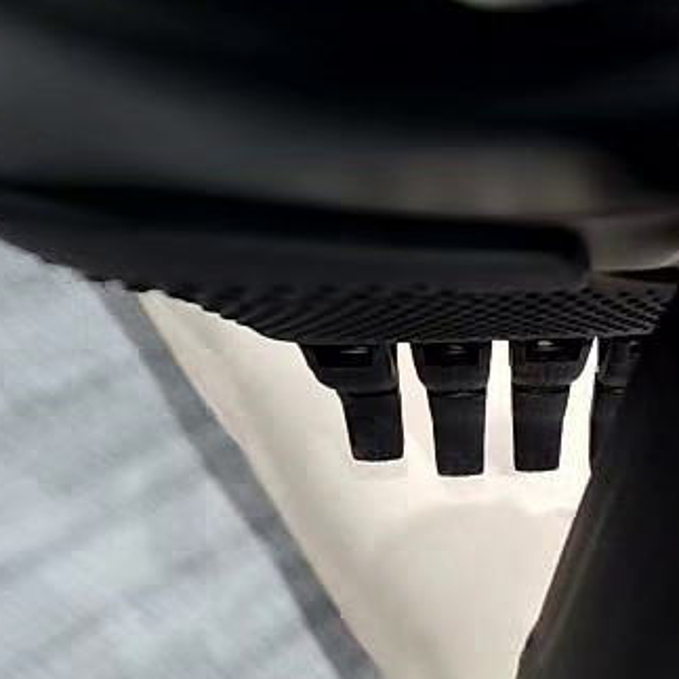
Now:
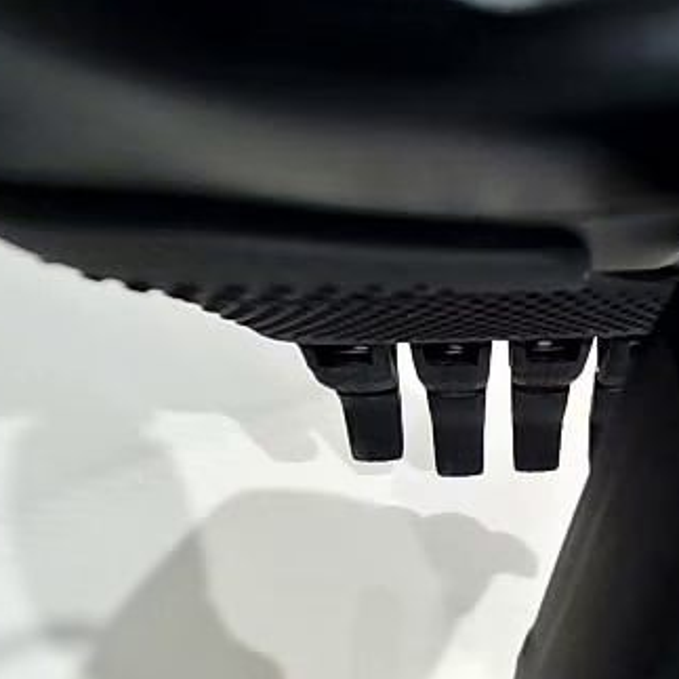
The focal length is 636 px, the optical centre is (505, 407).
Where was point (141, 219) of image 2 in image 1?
on the gripper
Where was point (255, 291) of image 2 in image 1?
on the gripper
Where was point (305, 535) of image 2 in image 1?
out of view
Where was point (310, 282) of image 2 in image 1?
on the gripper
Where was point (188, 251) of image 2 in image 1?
on the gripper
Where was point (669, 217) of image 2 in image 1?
on the gripper
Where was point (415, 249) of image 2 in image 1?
on the gripper
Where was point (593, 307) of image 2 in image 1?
on the gripper
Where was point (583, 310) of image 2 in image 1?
on the gripper
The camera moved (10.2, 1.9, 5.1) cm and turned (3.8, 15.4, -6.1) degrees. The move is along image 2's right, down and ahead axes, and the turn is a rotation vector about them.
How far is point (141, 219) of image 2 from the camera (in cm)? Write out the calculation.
Match in image 1: it moves with the camera, so can't triangulate
Depth ~ 6.1 cm
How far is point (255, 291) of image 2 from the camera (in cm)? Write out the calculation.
Match in image 1: it moves with the camera, so can't triangulate
Depth ~ 7.4 cm
